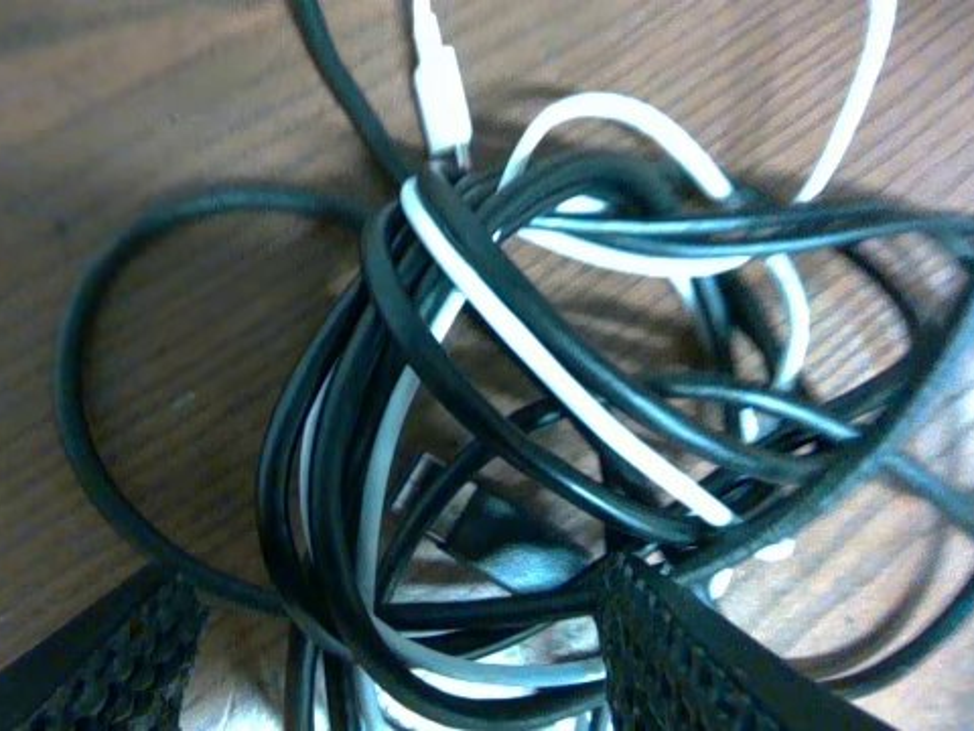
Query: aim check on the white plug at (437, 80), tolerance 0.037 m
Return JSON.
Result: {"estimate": false}
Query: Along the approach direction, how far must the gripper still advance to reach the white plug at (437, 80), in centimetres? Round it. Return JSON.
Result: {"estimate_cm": 7}
